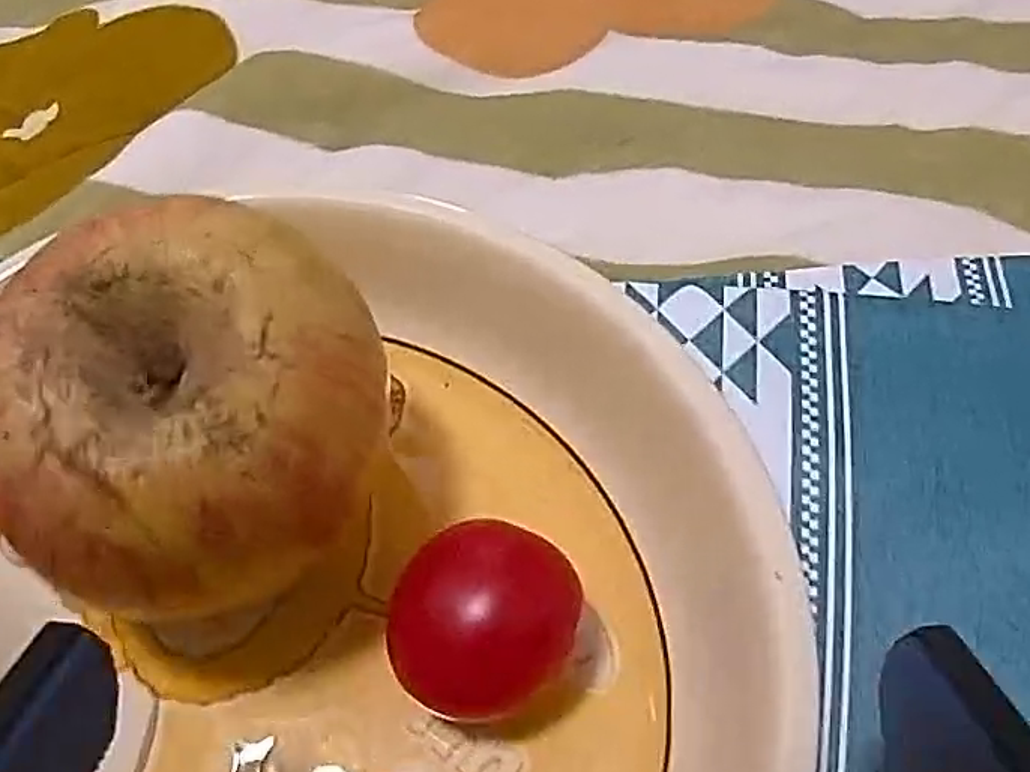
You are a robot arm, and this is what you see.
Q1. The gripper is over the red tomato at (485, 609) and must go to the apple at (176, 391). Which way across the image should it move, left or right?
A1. Left.

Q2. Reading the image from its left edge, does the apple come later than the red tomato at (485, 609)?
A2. No.

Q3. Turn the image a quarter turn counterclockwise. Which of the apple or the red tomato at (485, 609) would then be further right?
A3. The red tomato.

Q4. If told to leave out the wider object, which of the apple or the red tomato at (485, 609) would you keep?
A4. The red tomato.

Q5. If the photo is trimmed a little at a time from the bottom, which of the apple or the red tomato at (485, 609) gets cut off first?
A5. The red tomato.

